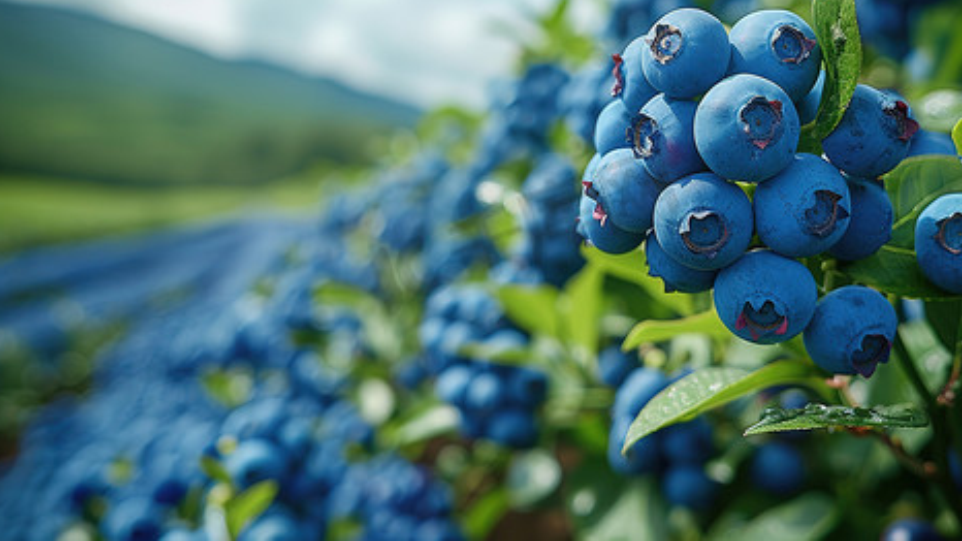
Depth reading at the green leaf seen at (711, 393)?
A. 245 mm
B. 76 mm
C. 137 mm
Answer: C.
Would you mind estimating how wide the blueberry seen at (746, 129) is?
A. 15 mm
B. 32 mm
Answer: A.
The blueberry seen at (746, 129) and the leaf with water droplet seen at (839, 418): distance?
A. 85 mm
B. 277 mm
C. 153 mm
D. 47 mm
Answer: D.
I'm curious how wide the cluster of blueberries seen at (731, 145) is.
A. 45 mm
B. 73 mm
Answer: A.
